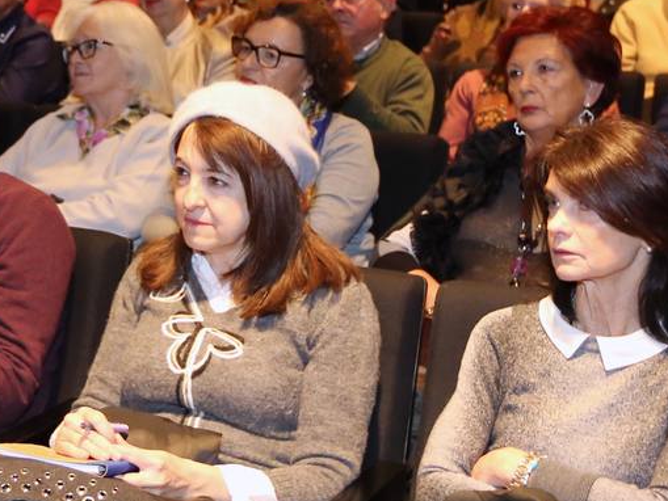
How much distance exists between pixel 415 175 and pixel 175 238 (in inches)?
52.2

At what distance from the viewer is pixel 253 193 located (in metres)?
2.54

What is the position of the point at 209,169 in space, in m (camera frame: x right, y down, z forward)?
(-0.20, -0.13, 2.53)

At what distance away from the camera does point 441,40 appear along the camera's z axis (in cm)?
571

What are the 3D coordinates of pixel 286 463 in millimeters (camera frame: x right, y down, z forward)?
(-75, 329, 2416)

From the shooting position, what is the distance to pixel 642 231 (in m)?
2.29

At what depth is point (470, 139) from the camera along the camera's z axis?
350 cm

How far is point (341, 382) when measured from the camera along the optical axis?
8.02 feet

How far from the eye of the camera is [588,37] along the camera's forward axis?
3.45 m

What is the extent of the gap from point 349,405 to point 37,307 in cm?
62

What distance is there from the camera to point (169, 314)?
2578 mm

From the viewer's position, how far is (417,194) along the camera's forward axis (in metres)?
3.92

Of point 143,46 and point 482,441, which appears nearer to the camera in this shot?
point 482,441

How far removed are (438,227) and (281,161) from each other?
36.5 inches

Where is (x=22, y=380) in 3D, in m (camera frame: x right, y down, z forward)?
(-0.53, 0.22, 2.64)

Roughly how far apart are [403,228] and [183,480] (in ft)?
5.09

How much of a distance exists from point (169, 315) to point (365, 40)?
240 cm

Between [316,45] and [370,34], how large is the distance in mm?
1031

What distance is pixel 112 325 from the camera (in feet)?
8.65
